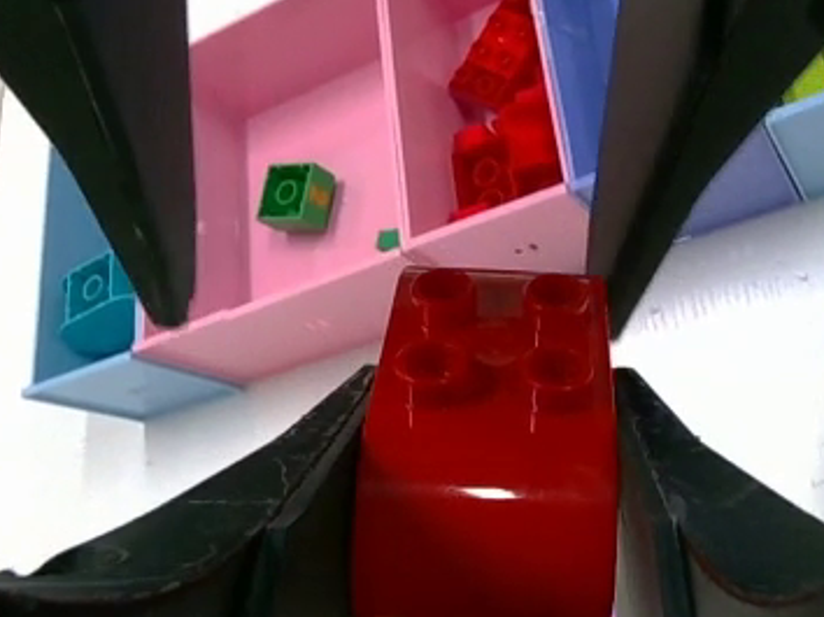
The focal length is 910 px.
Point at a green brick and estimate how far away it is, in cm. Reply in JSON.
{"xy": [299, 192], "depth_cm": 47.5}
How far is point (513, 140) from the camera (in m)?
0.413
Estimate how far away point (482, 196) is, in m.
0.419
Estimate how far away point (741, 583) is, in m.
0.063
